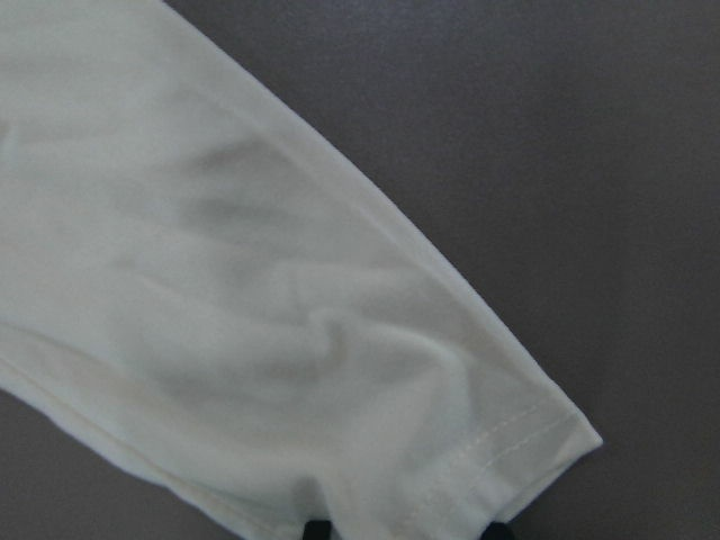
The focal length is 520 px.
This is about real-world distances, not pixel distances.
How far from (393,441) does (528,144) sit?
0.300ft

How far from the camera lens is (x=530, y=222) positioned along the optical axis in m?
0.147

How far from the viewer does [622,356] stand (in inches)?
5.82

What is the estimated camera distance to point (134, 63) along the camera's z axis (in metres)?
0.149

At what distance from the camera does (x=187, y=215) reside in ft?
0.493

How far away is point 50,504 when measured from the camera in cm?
15.7

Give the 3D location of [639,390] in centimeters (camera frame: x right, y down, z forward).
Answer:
(7.9, 3.5, 14.8)

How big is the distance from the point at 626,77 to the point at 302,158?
9.3cm

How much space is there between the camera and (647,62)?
14.3 cm

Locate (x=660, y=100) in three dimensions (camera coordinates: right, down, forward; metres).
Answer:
(0.083, -0.046, 0.144)

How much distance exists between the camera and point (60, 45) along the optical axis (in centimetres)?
15.0

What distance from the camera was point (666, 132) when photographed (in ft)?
0.472

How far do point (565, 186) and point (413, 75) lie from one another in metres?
0.053

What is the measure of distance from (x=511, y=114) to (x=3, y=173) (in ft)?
0.485

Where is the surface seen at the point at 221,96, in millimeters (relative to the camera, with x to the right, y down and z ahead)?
(-40, -49, 148)

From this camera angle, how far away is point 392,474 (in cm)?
14.6

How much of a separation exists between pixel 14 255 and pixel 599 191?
170 millimetres

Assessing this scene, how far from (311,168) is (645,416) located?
11.9 centimetres
